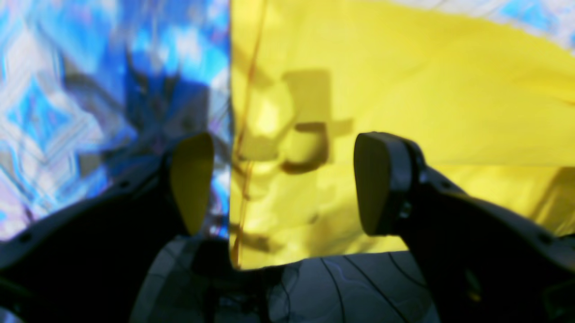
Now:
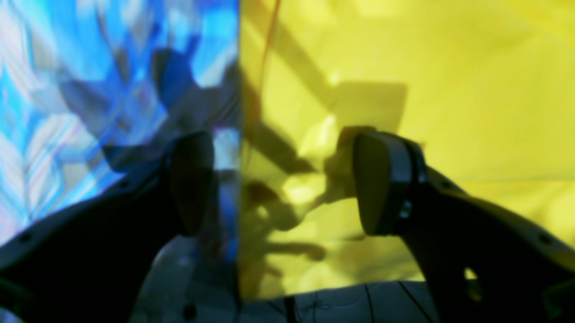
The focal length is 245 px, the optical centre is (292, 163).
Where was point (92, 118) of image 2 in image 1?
[110, 119]
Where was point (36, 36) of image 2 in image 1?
[72, 55]
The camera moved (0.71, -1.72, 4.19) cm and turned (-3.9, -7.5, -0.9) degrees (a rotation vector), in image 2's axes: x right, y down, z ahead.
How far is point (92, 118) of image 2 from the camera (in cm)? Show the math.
Same point in image 1: (110, 119)
Lens distortion: small
Corrected for the turn = (110, 119) rotated by (3.9, 7.5, 0.9) degrees = (154, 103)
Shift in x = 154 - 92 = 62 px
Pixels from centre = 154 - 292 = -138 px
Depth = (focal length * move right - pixels from centre * move ahead) / shift = (245 * 0.71 - (-138) * 4.19) / 62 = (173.95 - (-578.22)) / 62 = 752.17 / 62 = 12.1 cm
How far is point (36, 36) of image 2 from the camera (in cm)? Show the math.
Same point in image 1: (72, 55)
Lens distortion: too large to triangulate
Depth by eye ≈ 10.4 cm
